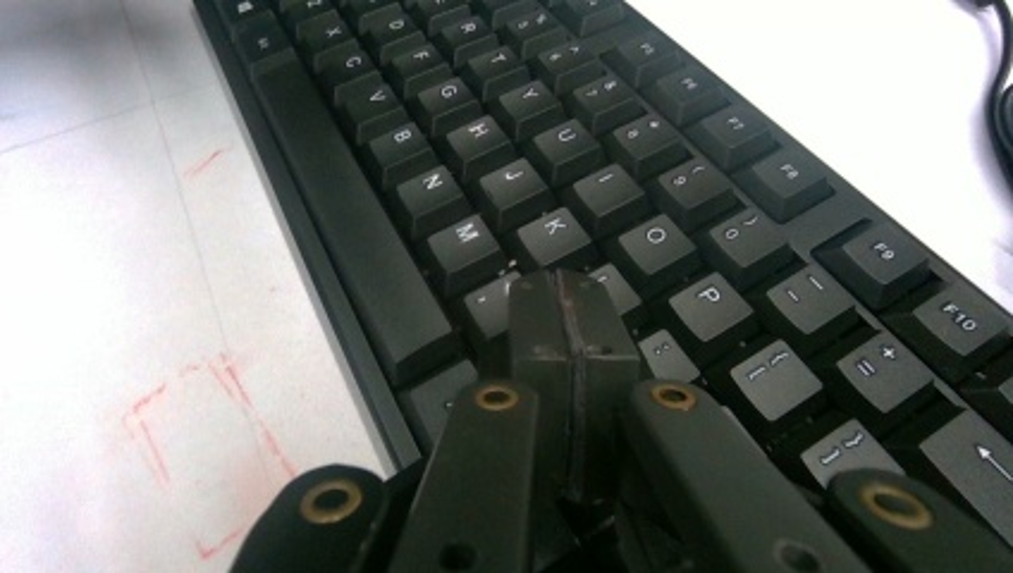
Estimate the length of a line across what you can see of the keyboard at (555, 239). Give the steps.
Actual span ≈ 16.8 cm
Edges: (277, 205), (981, 293)
Span in pixels = sqrt((981 - 277)^2 + (293 - 205)^2) = 709 px
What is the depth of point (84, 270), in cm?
14.6
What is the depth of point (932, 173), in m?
0.156
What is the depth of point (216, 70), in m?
0.189
